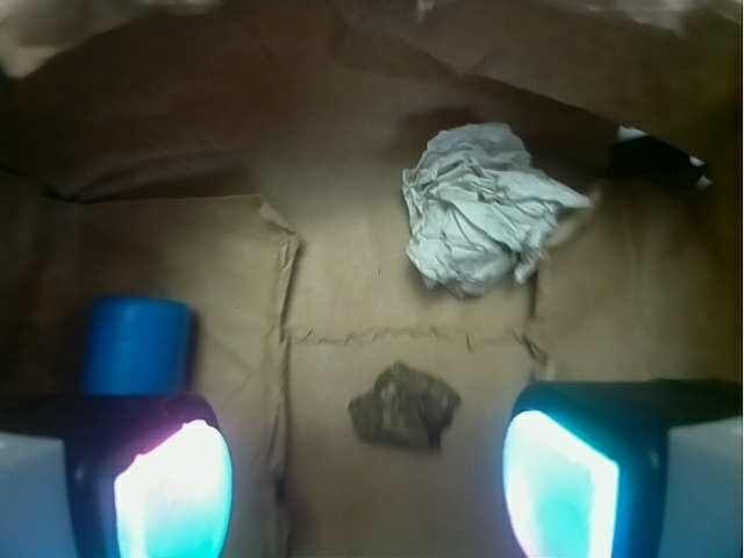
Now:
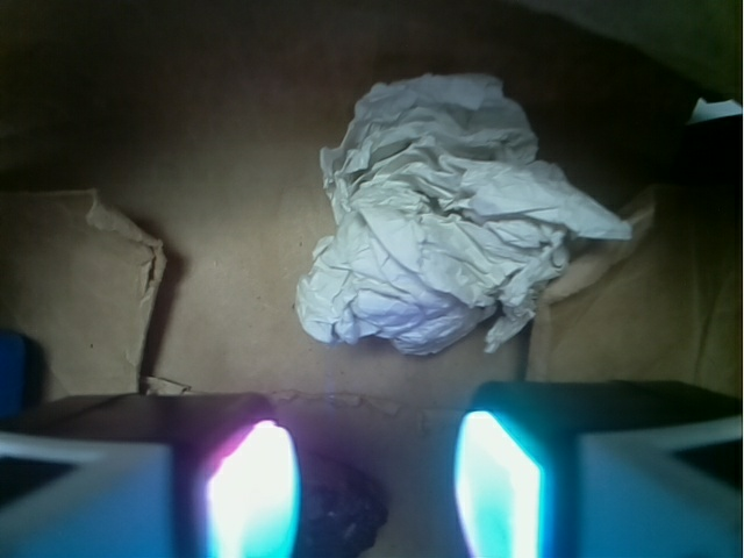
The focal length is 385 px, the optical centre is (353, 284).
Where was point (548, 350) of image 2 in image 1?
[546, 284]
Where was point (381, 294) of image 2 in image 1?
[464, 248]
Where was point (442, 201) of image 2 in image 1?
[486, 195]
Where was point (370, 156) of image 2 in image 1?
[437, 172]
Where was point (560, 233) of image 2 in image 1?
[554, 205]
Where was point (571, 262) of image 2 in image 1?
[559, 223]
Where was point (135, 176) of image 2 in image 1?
[261, 188]
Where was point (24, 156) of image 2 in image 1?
[170, 173]
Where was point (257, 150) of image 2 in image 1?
[348, 169]
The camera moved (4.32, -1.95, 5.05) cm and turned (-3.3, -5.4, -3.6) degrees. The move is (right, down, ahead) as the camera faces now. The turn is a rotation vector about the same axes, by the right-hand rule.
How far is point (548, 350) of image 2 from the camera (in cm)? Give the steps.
Same point in image 1: (546, 284)
Lens distortion: small
Corrected for the turn = (546, 284) rotated by (3.3, 5.4, 3.6) degrees = (594, 275)
Disparity in y = 275 − 350 = -75 px
Pixels from centre = 275 − 284 = -9 px
Depth = (focal length × move down − pixels from centre × move ahead) ÷ disparity = (385 × (-1.95) − (-9) × 5.05) ÷ (-75) = (-750.75 − (-45.45)) ÷ (-75) = -705.3 ÷ (-75) = 9.4 cm
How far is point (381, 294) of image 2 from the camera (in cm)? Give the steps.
Same point in image 1: (464, 248)
Lens distortion: small
Corrected for the turn = (464, 248) rotated by (3.3, 5.4, 3.6) degrees = (508, 232)
Disparity in x = 508 − 381 = 127 px
Pixels from centre = 508 − 353 = 155 px
Depth = (focal length × move right − pixels from centre × move ahead) ÷ disparity = (385 × 4.32 − 155 × 5.05) ÷ 127 = (1663.2 − 782.75) ÷ 127 = 880.45 ÷ 127 = 6.9 cm
